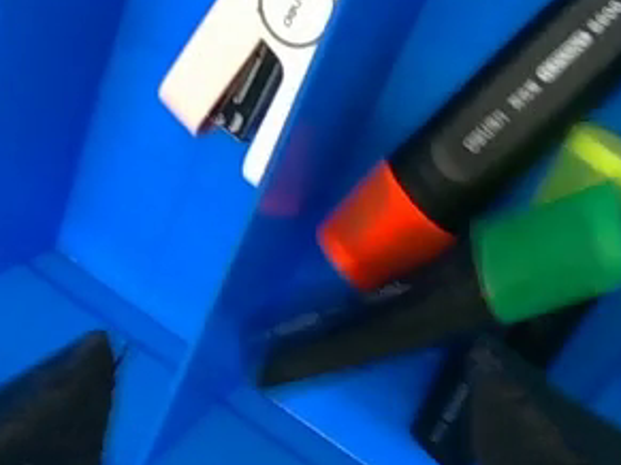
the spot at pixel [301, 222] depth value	23.0 cm
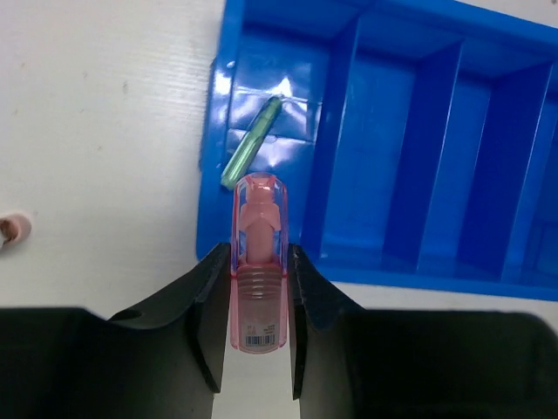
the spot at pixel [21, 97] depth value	26.3 cm
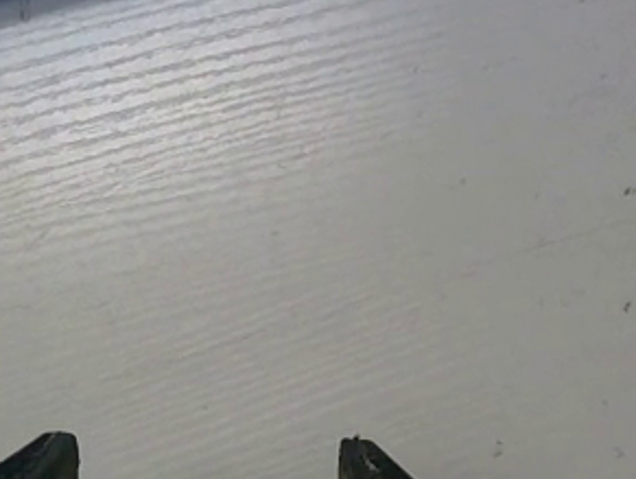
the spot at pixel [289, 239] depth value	25.8 cm
